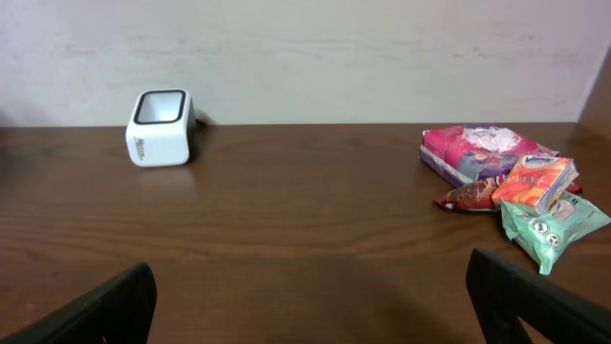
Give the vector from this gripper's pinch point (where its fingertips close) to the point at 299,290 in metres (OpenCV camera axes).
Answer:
(-0.003, 0.077, 0.193)

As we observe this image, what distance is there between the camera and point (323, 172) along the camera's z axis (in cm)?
46.4

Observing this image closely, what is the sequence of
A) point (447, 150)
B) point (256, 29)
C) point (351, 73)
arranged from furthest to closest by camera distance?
point (351, 73) → point (256, 29) → point (447, 150)

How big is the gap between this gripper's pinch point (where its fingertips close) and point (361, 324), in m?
0.196

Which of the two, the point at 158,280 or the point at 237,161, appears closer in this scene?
the point at 158,280

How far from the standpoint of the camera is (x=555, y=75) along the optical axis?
0.573m

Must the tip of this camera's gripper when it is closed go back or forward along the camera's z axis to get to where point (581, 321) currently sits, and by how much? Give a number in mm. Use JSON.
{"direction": "back", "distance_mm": 37}

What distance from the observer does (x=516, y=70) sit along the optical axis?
1.861 feet

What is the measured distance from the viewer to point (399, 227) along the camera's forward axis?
360mm

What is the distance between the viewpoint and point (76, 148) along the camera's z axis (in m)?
0.537

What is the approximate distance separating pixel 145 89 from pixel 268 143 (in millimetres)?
261

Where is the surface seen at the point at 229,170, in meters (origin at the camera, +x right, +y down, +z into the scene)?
(-0.111, 0.000, 0.472)

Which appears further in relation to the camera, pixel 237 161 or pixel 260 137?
pixel 260 137

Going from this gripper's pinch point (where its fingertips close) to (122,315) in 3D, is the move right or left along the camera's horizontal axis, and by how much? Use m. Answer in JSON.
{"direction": "left", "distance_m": 0.047}

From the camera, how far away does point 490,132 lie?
42.9cm

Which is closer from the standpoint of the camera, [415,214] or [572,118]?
[415,214]

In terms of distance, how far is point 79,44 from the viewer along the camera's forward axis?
1.772 ft

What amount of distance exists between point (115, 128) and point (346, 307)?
56.8 cm

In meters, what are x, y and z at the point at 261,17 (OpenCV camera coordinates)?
(-0.070, -0.258, 0.520)

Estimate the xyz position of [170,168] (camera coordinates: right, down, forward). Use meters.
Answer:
(-0.204, -0.003, 0.476)

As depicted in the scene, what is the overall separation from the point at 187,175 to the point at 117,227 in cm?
12.3

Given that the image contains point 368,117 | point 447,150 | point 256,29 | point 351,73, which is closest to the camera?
point 447,150

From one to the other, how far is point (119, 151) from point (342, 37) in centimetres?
42.9

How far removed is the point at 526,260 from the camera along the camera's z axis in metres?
0.317

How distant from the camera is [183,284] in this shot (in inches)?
11.61

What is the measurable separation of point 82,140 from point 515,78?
811 millimetres

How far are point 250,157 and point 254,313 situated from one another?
283 mm
